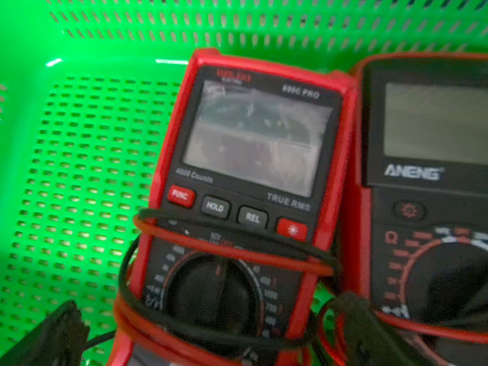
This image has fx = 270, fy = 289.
Q: Which is nearer to the fingertips of the gripper, the bright green perforated plastic basket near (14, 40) or the multimeter near (457, 234)?
A: the multimeter
